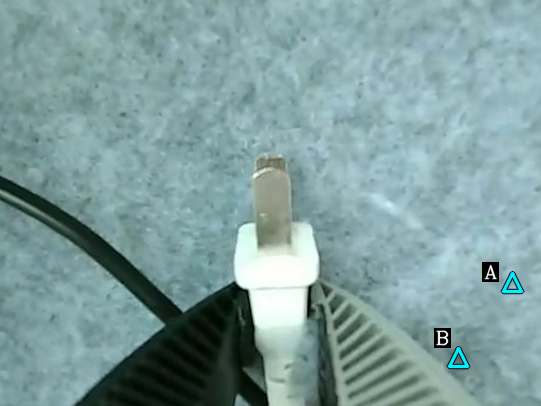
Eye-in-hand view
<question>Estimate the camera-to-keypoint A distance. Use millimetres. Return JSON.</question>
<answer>{"answer_mm": 99}</answer>
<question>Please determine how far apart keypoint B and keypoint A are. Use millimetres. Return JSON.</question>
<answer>{"answer_mm": 18}</answer>
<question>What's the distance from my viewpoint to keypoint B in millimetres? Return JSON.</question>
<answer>{"answer_mm": 105}</answer>
